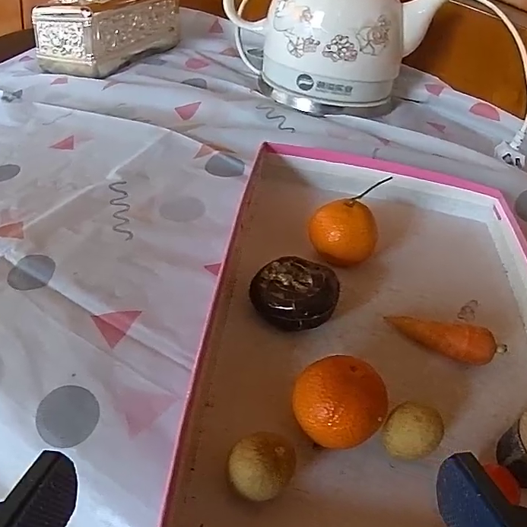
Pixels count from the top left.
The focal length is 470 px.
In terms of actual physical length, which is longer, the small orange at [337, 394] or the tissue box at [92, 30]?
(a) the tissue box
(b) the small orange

(a)

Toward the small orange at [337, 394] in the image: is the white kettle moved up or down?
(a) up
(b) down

(b)

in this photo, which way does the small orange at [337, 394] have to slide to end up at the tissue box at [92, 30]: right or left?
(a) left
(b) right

(a)

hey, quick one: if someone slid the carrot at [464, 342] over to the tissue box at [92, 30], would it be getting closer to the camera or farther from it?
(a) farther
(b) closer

(a)

